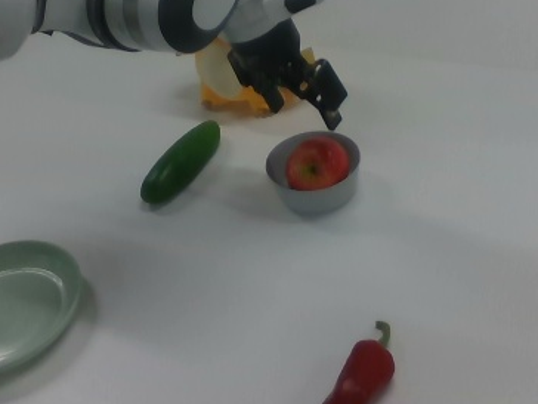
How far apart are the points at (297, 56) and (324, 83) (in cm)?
4.2
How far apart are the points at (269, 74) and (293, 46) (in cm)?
6.3
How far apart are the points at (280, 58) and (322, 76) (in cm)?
5.1
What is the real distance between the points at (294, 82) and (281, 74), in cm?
1.7
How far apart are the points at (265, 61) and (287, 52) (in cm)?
2.6
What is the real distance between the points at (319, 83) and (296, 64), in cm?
3.6
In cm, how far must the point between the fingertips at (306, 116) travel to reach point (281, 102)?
4.4
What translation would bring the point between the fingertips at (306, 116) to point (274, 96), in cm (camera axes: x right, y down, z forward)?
-3.8, -2.3, 1.7
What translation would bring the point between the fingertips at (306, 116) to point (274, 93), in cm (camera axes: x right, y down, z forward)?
-3.8, -2.7, 1.6
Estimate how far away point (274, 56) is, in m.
0.973
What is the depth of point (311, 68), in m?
0.983
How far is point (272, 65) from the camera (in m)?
0.980
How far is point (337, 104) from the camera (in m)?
1.000
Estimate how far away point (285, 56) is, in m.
0.980
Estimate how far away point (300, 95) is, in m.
1.011
